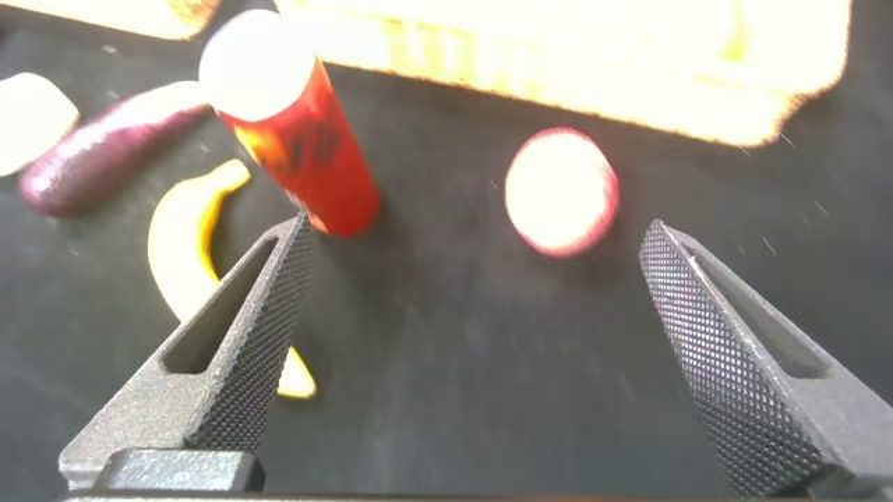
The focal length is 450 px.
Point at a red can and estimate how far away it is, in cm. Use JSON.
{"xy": [261, 71], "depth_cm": 20.4}
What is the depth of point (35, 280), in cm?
34.5
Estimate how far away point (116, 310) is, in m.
0.331
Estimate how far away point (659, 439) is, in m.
0.272
